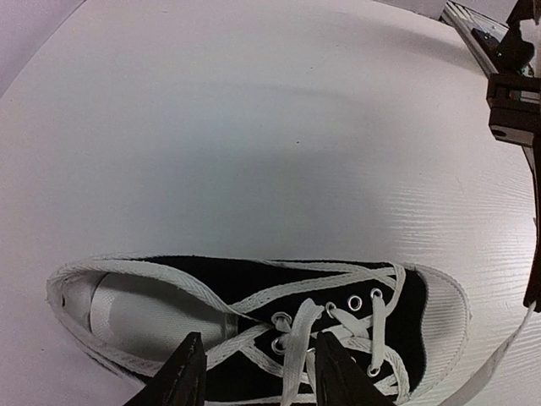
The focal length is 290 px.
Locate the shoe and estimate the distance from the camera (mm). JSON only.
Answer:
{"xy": [254, 287], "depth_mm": 120}

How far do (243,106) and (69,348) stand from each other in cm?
24.7

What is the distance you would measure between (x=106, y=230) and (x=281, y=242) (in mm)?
131

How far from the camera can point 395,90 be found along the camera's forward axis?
287mm

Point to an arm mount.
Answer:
(514, 92)

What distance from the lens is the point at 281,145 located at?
0.782ft

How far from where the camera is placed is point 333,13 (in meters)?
0.364

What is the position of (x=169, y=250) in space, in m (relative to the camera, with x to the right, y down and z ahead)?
(-0.065, 0.037, 0.193)

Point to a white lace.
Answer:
(297,351)

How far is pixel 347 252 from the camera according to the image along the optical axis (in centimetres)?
19.9

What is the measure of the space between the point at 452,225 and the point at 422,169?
0.192ft

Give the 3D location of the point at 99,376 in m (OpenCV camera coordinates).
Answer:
(-0.110, 0.120, 0.147)

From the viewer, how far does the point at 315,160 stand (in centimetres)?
23.4

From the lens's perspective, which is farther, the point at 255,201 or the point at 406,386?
the point at 255,201

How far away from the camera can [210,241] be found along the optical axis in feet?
0.648

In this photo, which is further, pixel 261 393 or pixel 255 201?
pixel 255 201

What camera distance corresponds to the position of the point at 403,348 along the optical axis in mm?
131

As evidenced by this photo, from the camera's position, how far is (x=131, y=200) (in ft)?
0.682

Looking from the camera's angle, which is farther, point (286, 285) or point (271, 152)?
point (271, 152)

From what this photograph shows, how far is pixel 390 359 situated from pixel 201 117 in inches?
9.26
